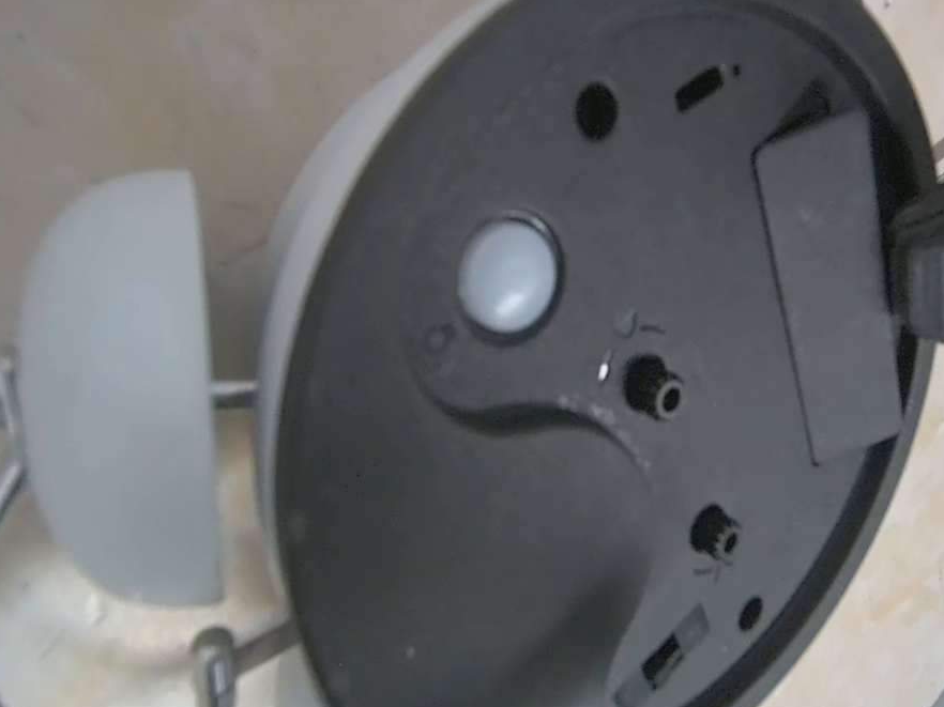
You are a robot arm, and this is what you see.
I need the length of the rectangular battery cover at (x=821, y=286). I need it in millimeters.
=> The estimate for the length of the rectangular battery cover at (x=821, y=286) is 49 millimeters.
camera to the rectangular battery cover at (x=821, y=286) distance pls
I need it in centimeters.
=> The z-distance from the camera to the rectangular battery cover at (x=821, y=286) is 10.2 centimeters.
